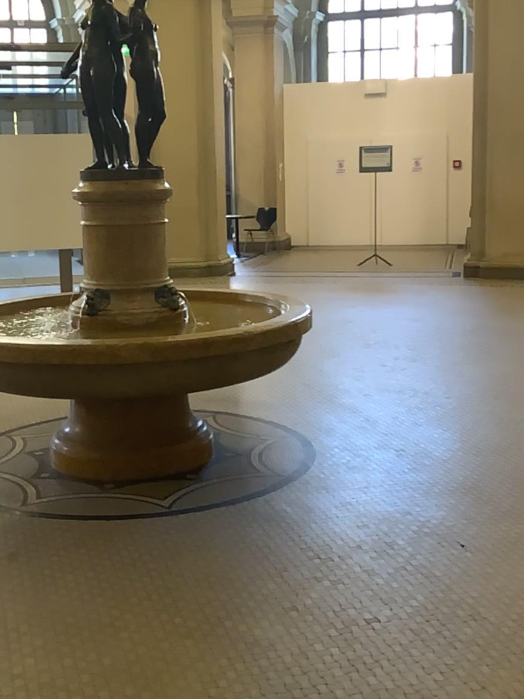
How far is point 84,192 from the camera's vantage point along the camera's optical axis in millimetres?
4837

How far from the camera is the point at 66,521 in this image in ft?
14.0

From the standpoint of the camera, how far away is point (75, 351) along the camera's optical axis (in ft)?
14.4

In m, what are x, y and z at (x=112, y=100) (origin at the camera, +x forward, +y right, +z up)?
(4.80, -0.76, 1.26)

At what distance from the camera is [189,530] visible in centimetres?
418

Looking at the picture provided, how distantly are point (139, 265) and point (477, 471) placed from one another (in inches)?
77.0

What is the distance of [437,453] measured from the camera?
508 cm

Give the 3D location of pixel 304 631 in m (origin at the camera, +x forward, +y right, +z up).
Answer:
(3.29, 0.14, -0.93)

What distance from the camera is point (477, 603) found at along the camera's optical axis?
3469 millimetres

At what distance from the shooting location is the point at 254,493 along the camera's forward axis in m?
4.61

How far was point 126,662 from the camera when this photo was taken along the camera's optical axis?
308cm

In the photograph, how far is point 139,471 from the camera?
15.8ft

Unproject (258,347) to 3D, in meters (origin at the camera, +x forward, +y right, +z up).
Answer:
(4.66, -0.02, 0.01)

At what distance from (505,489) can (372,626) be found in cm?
148
